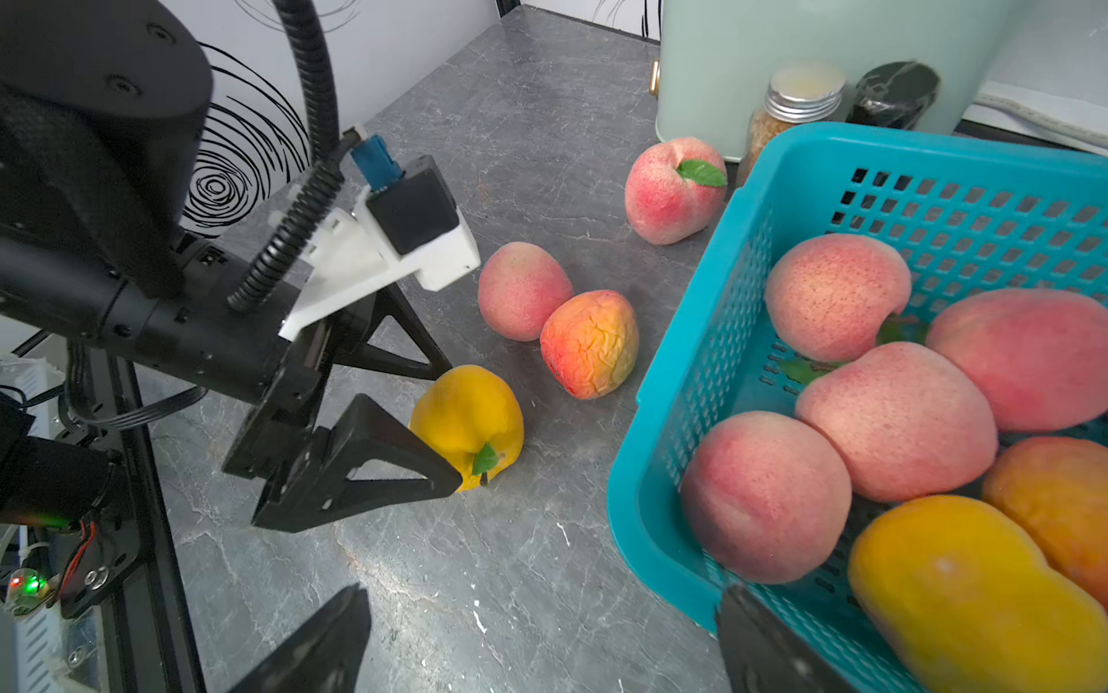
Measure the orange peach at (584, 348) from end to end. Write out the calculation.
Physical size ≈ 6.6 cm
Edges: (551, 371), (635, 315)
Size in pixels = sqrt((635 - 551)^2 + (371 - 315)^2) = 101 px
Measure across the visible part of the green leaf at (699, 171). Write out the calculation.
Physical size ≈ 3.9 cm
Edges: (678, 166), (727, 178)
Size in pixels = sqrt((727 - 678)^2 + (178 - 166)^2) = 50 px
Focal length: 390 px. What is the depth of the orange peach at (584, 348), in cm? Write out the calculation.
Distance from the camera = focal length * physical size / size in pixels = 390 * 6.6 / 101 = 25.5 cm
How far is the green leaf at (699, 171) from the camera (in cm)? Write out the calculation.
Distance from the camera = focal length * physical size / size in pixels = 390 * 3.9 / 50 = 30.4 cm
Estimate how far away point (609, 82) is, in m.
0.479
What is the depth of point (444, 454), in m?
0.242
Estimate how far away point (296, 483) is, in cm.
15.7
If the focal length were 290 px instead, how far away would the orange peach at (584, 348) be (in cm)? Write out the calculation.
Distance from the camera = focal length * physical size / size in pixels = 290 * 6.6 / 101 = 19.0 cm
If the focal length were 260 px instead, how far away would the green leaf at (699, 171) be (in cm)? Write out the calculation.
Distance from the camera = focal length * physical size / size in pixels = 260 * 3.9 / 50 = 20.3 cm
